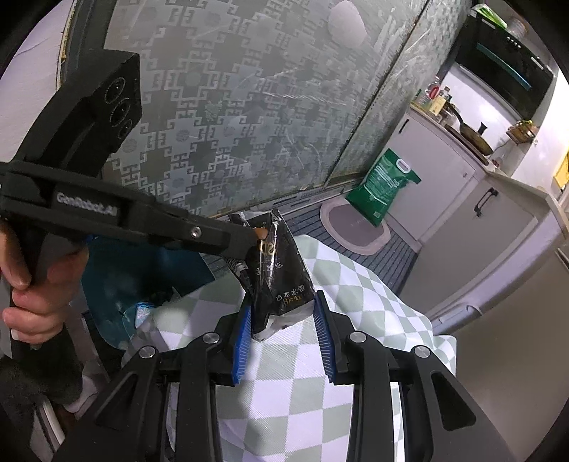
Measured from the camera, is the point at 142,173 farther than the point at 250,279?
[a] No
[b] Yes
Answer: b
The point at 369,230 or the point at 249,63, which one's closer?
[a] the point at 249,63
[b] the point at 369,230
Answer: a
which of the point at 246,262 and the point at 152,155 does the camera see from farther away
[a] the point at 246,262
[b] the point at 152,155
Answer: b
